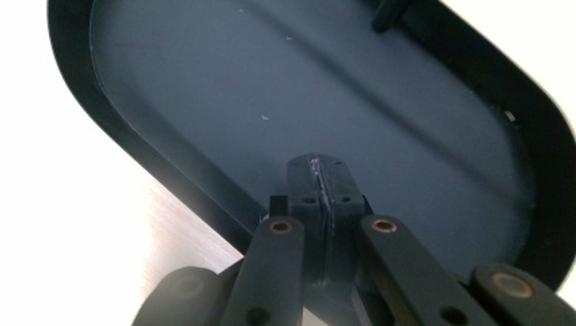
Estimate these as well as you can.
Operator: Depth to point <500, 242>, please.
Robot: About 16.8 cm from the camera.
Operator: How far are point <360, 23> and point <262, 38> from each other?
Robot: Just about 5.7 cm.
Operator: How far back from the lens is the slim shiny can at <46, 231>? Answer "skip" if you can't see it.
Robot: skip
